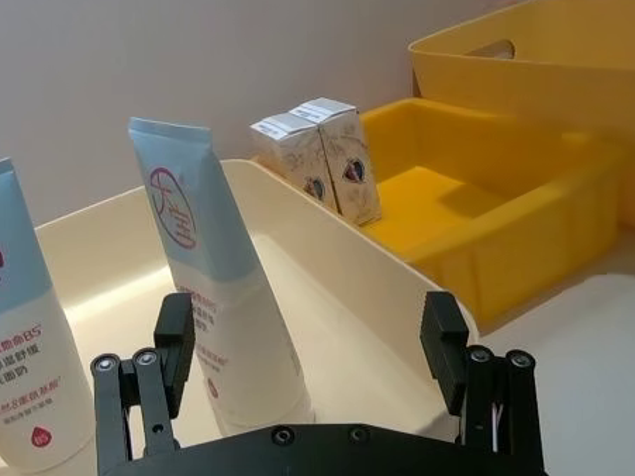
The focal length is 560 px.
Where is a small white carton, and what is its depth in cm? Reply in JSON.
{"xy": [337, 119], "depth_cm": 42.8}
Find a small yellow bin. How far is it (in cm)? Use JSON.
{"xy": [468, 203], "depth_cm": 46.0}
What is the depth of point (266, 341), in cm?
24.9
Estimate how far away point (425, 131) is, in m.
0.519
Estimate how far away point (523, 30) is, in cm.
56.6
